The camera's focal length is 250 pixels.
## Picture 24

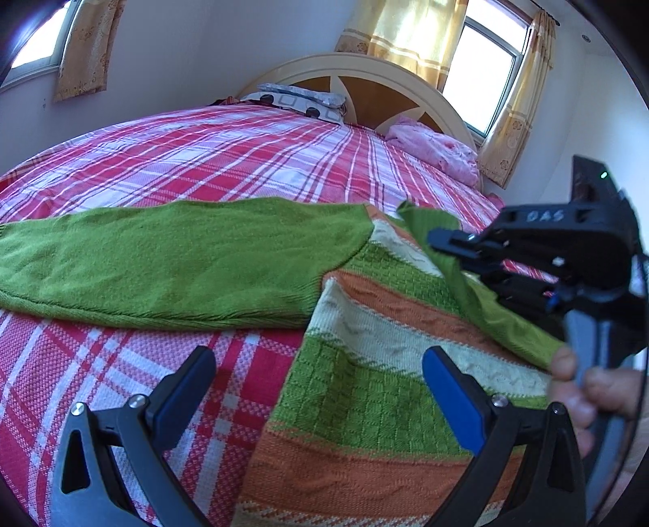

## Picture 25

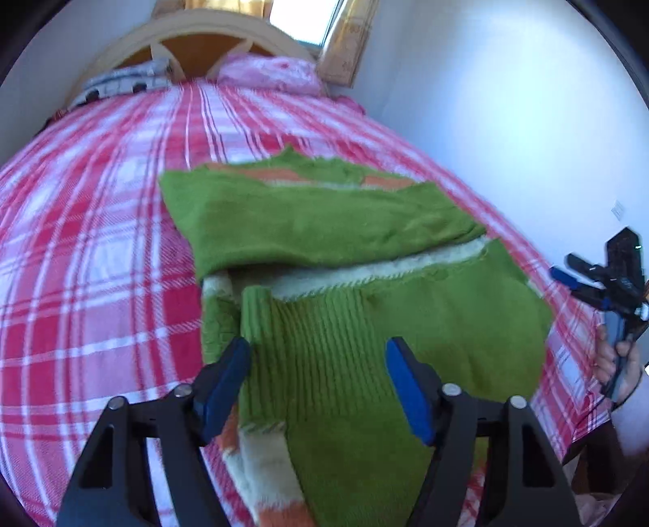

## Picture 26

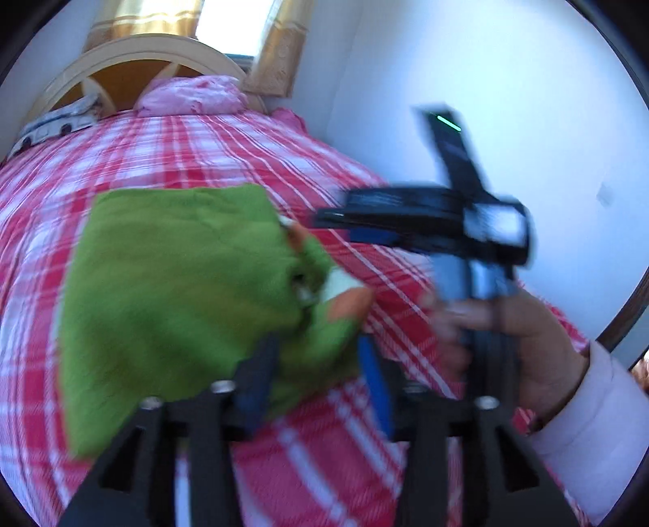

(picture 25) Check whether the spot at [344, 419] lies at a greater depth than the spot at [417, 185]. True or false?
False
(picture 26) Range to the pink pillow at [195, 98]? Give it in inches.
That's 33.7 in.
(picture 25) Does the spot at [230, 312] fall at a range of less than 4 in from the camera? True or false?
False
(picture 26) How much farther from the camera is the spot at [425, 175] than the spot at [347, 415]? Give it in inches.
The spot at [425, 175] is farther by 48.7 in.
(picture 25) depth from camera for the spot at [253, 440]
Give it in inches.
That's 3.7 in.
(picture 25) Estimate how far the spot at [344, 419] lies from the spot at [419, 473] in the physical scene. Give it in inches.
I get 2.2 in.
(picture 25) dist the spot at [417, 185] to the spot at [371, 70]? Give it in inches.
77.6 in
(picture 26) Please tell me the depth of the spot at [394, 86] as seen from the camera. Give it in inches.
Roughly 52.1 in from the viewpoint.
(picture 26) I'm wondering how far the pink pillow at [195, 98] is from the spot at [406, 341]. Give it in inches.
Just about 51.4 in.
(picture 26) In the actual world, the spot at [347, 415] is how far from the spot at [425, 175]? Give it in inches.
Around 62.9 in, point to point.
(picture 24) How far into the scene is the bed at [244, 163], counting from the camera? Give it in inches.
Looks like 12.2 in.
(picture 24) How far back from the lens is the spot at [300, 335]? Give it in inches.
Close to 5.4 in.
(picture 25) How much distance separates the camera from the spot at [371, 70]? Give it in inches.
Maybe 59.3 in.
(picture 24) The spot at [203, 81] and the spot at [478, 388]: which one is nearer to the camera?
The spot at [478, 388] is closer to the camera.
